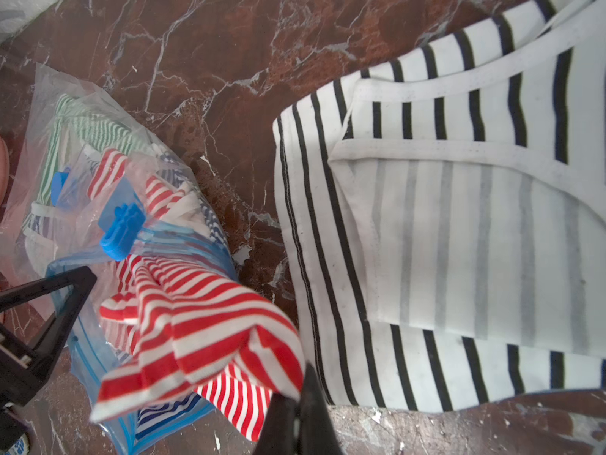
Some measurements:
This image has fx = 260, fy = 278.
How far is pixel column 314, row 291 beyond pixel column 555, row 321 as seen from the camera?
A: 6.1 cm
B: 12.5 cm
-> A
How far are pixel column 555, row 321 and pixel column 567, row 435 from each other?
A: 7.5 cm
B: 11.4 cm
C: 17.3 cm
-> A
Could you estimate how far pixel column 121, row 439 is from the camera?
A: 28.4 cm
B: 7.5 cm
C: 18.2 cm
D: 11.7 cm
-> C
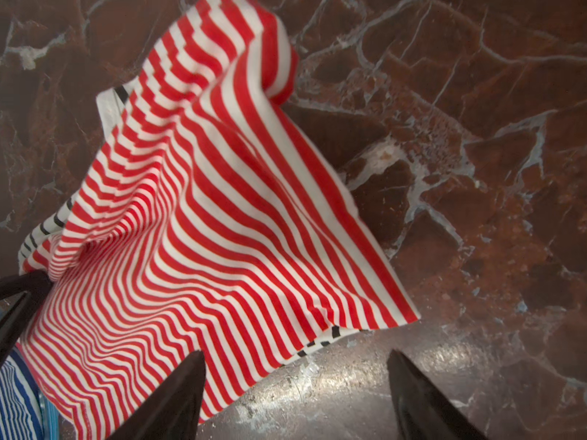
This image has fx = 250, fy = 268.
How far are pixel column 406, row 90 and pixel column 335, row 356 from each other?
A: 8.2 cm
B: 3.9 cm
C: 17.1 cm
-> C
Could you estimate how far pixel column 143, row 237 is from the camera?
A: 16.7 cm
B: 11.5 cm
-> A
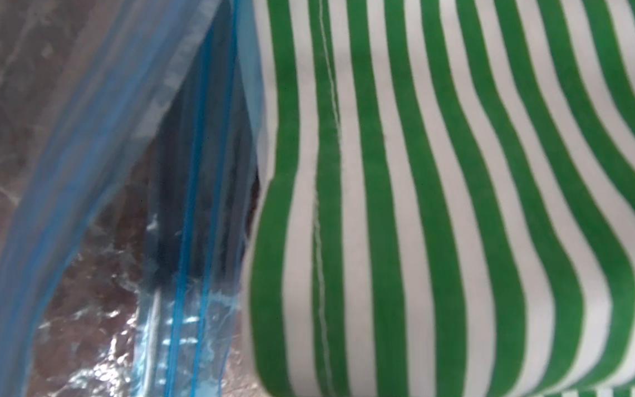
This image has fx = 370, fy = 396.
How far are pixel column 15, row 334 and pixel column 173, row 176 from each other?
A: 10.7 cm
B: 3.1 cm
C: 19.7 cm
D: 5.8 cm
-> D
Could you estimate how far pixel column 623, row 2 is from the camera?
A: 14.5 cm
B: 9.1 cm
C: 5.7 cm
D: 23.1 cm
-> B
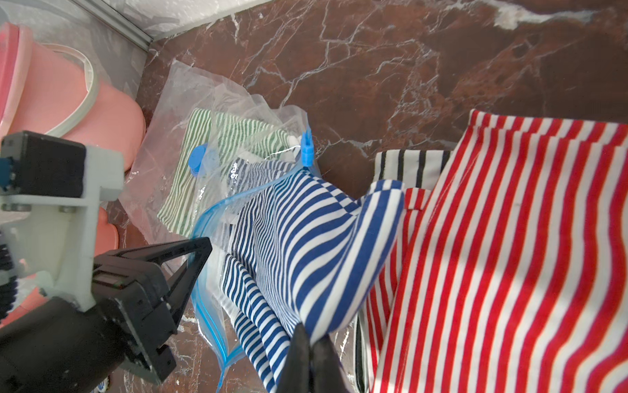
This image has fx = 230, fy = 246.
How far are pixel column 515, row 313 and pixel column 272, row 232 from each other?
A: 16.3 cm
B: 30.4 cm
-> A
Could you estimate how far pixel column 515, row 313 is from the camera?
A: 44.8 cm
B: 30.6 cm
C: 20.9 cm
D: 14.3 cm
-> D
